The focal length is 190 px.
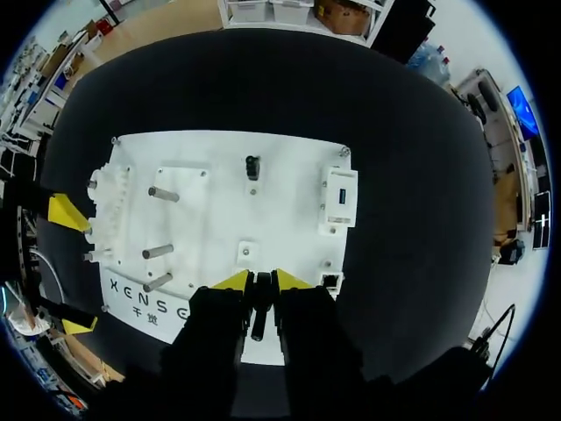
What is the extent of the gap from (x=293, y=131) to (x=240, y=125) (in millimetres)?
55

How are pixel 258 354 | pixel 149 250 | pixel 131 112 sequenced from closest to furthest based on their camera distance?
pixel 149 250 → pixel 258 354 → pixel 131 112

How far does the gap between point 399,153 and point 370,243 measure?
0.375 feet

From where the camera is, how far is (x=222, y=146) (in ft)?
0.567

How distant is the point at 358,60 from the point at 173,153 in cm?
28.4

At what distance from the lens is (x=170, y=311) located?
15.7 centimetres

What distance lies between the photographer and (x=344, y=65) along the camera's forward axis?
189 millimetres

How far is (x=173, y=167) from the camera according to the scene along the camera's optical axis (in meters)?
0.168

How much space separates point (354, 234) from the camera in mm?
172

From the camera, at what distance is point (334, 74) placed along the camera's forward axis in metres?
0.187

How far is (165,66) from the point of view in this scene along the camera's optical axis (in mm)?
192

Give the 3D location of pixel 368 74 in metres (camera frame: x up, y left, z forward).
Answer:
(0.189, -0.140, 0.188)

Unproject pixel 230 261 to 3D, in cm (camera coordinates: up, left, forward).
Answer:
(-5.2, 3.8, 16.4)

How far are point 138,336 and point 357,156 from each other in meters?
0.355

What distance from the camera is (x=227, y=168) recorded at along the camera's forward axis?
171 mm

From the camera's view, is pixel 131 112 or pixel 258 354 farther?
pixel 131 112

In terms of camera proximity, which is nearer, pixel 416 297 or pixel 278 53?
pixel 416 297
